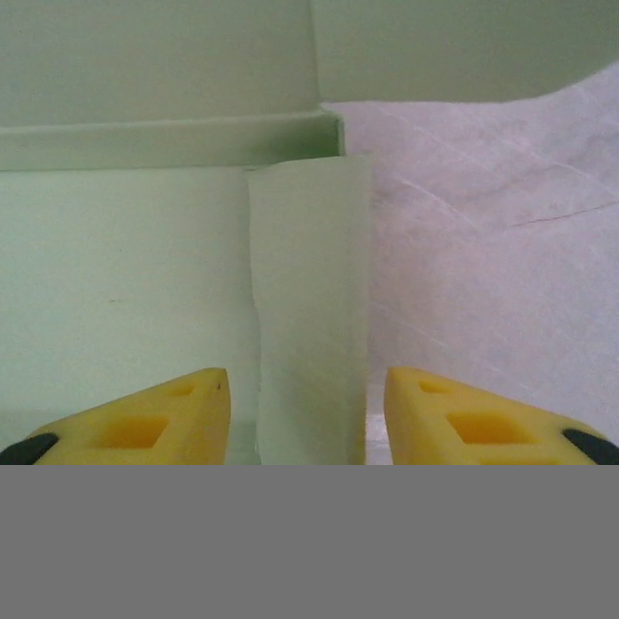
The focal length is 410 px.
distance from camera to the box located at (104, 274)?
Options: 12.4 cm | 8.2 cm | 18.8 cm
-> 12.4 cm
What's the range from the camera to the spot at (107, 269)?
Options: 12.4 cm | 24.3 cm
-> 12.4 cm
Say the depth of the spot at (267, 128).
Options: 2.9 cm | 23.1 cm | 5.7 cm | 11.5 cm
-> 11.5 cm
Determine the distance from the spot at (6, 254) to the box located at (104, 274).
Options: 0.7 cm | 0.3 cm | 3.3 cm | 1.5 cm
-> 3.3 cm
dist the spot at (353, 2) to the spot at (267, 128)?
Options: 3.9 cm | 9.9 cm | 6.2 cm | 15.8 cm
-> 3.9 cm
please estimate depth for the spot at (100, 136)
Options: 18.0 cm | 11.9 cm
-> 11.9 cm
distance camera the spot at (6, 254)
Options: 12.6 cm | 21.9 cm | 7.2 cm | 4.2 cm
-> 12.6 cm
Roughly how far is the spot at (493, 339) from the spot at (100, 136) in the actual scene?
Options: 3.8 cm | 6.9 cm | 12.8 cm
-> 12.8 cm
